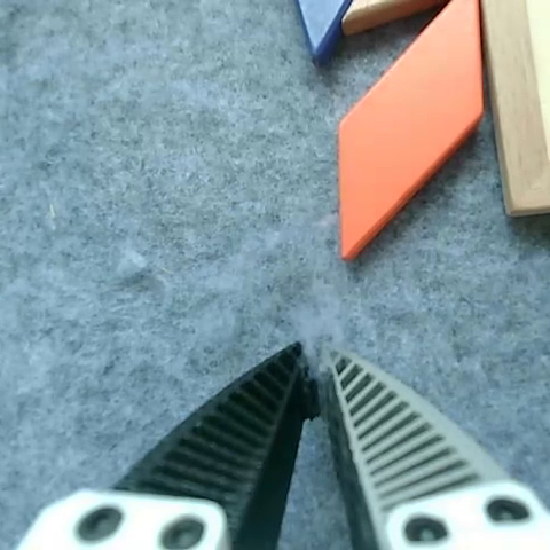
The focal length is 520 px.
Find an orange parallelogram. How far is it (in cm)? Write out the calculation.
Pixel: (411, 127)
Edges: (369, 91), (444, 159)
Span in pixels = sqrt((444 - 369)^2 + (159 - 91)^2) = 101 px
Actual span: about 2.5 cm
Distance from the camera = focal length * actual span / span in pixels = 520 * 2.5 / 101 = 12.9 cm
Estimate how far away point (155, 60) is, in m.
0.147
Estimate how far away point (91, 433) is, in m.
0.142
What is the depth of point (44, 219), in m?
0.149
